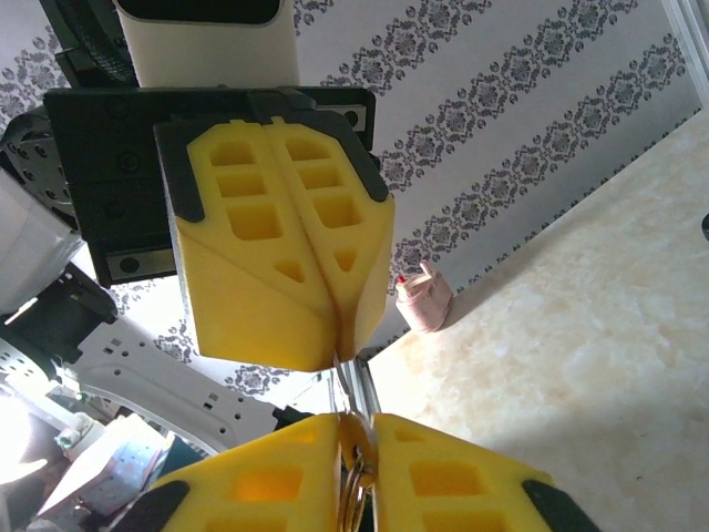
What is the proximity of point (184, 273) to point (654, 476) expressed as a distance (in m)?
0.384

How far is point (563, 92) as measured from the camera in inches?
26.33

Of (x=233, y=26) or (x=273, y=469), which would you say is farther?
(x=233, y=26)

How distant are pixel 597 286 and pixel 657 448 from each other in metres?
0.213

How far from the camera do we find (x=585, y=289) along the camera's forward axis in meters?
0.515

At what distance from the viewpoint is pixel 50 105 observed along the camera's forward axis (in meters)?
0.110

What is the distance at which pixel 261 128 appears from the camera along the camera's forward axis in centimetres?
11.5

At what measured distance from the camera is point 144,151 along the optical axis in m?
0.124

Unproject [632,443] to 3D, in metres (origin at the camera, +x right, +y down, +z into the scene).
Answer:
(0.227, 0.142, 0.353)

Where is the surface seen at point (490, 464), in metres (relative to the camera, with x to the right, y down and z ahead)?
(0.021, 0.031, 0.069)

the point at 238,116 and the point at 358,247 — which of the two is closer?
the point at 358,247

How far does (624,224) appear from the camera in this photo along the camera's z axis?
55.7 centimetres

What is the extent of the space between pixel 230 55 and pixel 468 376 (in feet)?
1.596

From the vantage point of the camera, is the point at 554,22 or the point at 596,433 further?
the point at 554,22

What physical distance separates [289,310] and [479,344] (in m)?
0.521

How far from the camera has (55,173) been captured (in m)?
0.221

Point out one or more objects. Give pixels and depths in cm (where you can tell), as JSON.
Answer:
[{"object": "small brass padlock", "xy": [353, 442], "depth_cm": 8.3}, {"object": "key", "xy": [340, 367]}]

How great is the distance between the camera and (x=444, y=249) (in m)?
0.733
